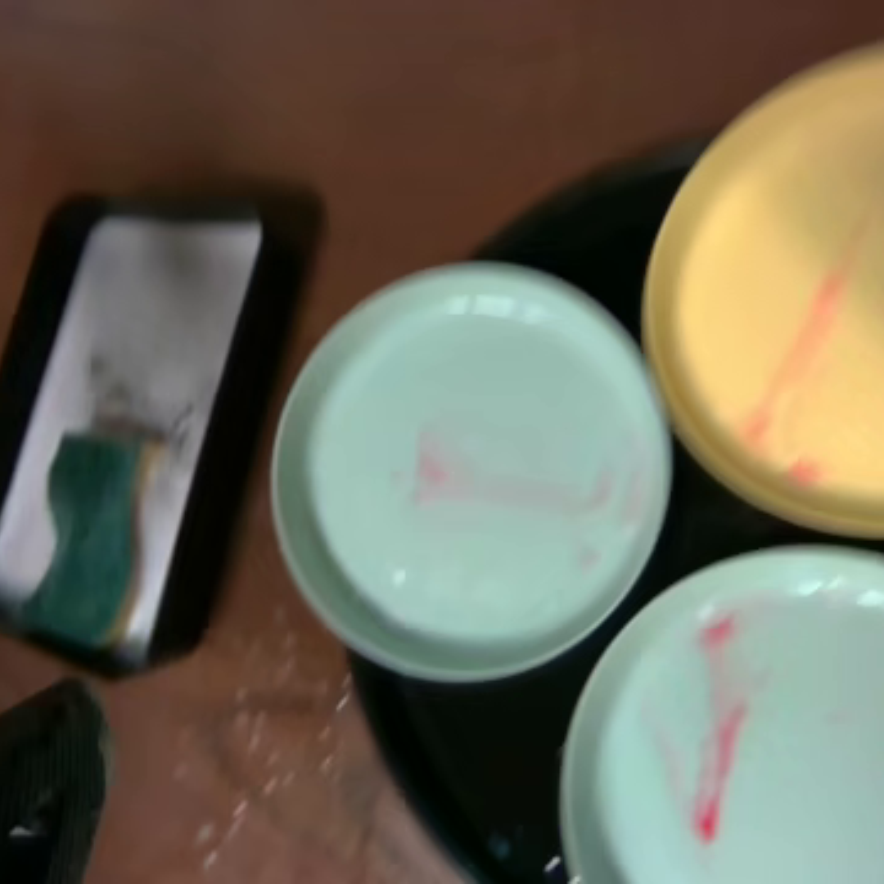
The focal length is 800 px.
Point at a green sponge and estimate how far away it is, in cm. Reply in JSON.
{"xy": [77, 610], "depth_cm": 45.6}
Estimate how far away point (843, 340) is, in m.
0.314
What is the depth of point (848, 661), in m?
0.301
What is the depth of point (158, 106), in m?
0.544
